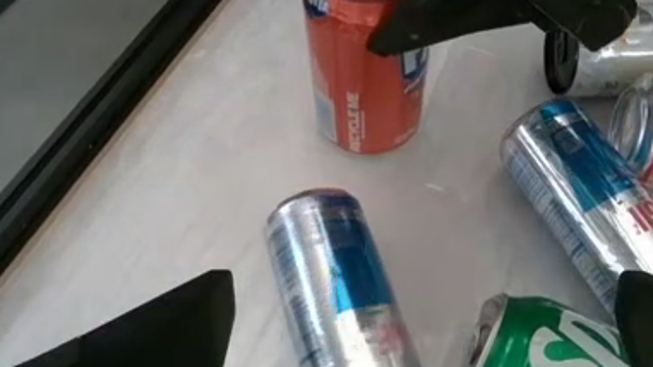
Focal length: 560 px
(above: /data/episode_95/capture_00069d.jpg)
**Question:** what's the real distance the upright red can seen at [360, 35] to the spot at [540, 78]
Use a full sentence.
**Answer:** In the real scene, the upright red can seen at [360, 35] and the spot at [540, 78] are separated by 17 centimetres, point to point.

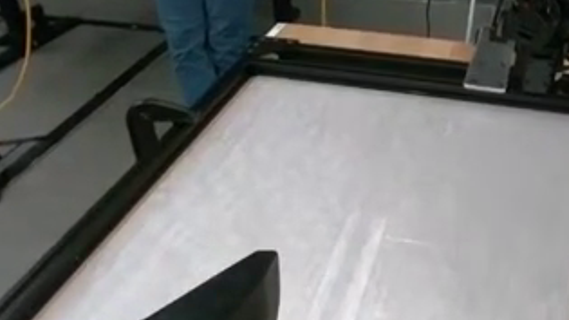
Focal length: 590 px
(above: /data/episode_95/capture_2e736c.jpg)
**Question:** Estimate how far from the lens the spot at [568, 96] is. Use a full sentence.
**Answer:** In camera coordinates, the spot at [568, 96] has a depth of 66 centimetres.

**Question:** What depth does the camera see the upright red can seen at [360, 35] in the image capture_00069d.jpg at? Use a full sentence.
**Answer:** The depth of the upright red can seen at [360, 35] in the image capture_00069d.jpg is 25 centimetres.

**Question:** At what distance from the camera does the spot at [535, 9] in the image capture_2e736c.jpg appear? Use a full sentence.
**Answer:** The spot at [535, 9] in the image capture_2e736c.jpg sits 62 centimetres from the camera.

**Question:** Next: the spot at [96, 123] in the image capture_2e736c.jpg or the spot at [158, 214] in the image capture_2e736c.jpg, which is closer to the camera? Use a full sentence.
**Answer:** Of the spot at [96, 123] in the image capture_2e736c.jpg and the spot at [158, 214] in the image capture_2e736c.jpg, nearest the camera position is the spot at [158, 214] in the image capture_2e736c.jpg.

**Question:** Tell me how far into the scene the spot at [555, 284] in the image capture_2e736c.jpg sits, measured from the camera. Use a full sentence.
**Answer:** Looking through the camera, the spot at [555, 284] in the image capture_2e736c.jpg is about 45 centimetres away.

